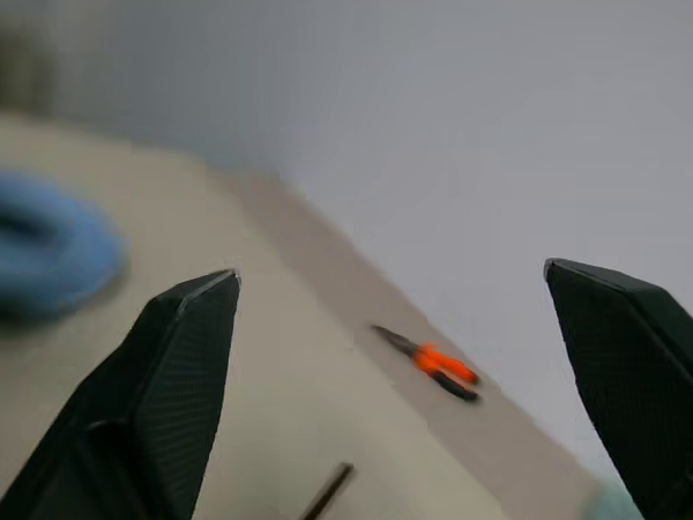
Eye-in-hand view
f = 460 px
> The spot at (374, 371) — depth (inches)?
The spot at (374, 371) lies at roughly 19.7 inches from the camera.
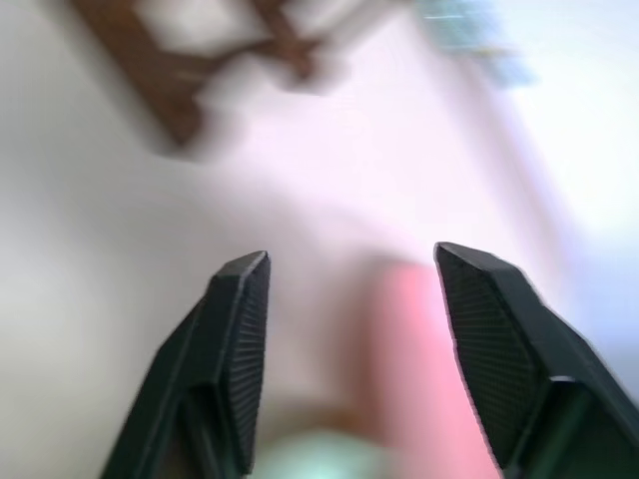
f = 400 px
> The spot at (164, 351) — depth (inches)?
The spot at (164, 351) lies at roughly 2.6 inches from the camera.
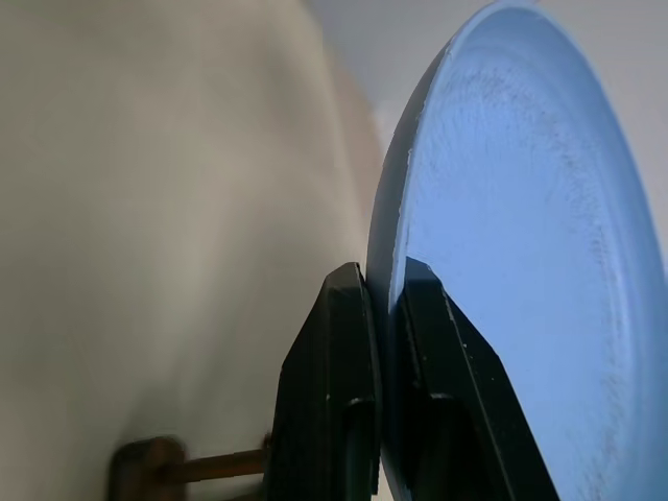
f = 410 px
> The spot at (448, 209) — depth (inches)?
The spot at (448, 209) lies at roughly 4.9 inches from the camera.
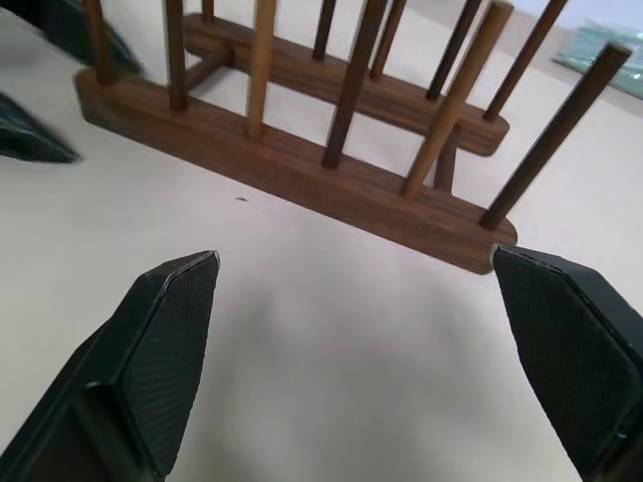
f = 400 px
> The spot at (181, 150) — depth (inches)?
The spot at (181, 150) lies at roughly 7.2 inches from the camera.
